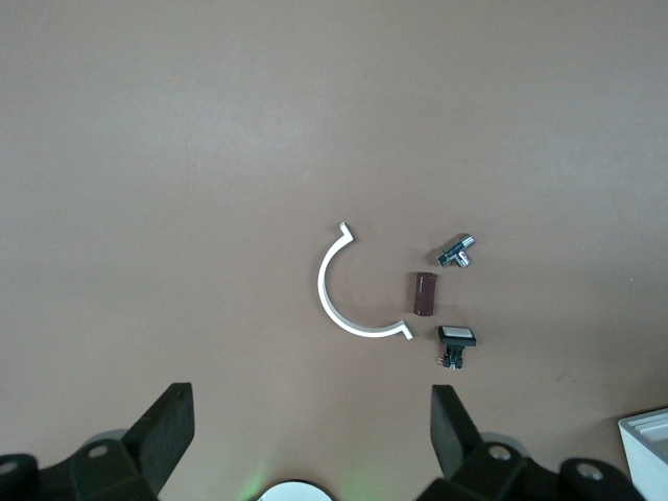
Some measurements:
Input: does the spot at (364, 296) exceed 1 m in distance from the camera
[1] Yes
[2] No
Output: [2] No
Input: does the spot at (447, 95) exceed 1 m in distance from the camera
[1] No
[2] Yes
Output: [1] No
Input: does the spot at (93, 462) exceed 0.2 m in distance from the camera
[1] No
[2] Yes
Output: [1] No
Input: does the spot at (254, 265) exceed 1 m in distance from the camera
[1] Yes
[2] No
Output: [2] No
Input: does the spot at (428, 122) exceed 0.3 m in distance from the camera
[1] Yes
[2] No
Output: [1] Yes
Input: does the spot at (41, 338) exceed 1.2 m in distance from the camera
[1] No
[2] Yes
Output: [1] No
